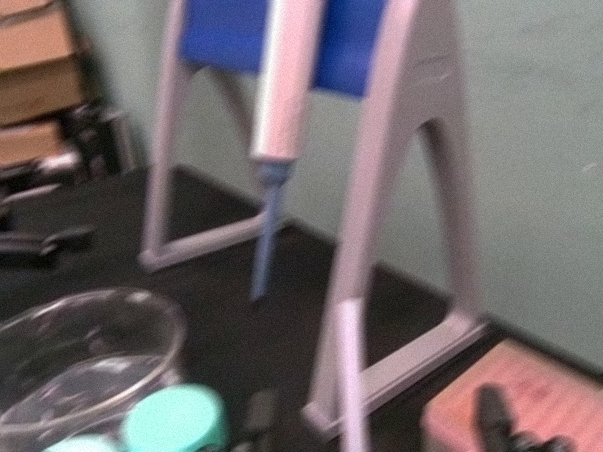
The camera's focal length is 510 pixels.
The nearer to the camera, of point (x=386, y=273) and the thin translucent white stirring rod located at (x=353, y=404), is the thin translucent white stirring rod located at (x=353, y=404).
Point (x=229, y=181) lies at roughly 129.2 cm from the camera.
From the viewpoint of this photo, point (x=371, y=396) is 32.8 cm away.
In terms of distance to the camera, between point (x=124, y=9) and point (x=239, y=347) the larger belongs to point (x=124, y=9).
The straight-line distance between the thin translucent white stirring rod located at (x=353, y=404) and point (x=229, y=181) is 116.5 cm.
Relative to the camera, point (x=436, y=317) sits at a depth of 42.3 cm.
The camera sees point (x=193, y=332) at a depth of 42.8 cm.
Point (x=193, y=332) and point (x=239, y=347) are 4.7 cm apart.
